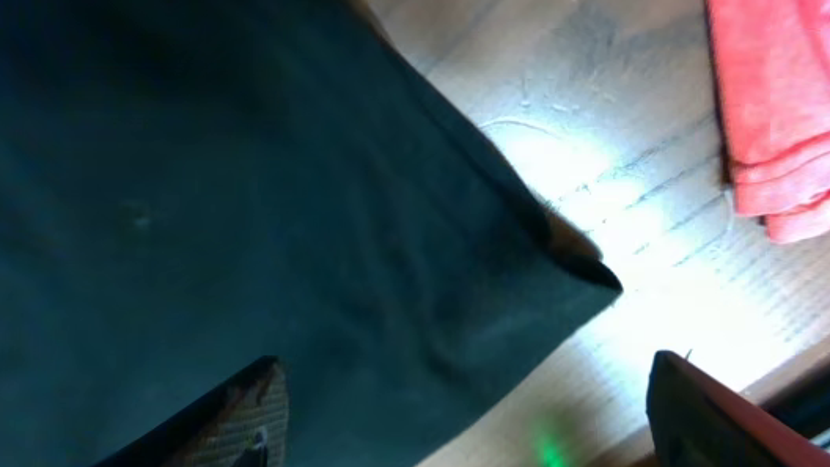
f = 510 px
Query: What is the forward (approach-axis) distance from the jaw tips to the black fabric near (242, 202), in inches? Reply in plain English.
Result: The forward distance from the fingertips along the tool axis to the black fabric near (242, 202) is 2.1 inches.
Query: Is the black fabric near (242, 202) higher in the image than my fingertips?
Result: Yes.
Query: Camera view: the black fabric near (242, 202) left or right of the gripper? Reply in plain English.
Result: Relative to the end effector, the black fabric near (242, 202) falls on the left.
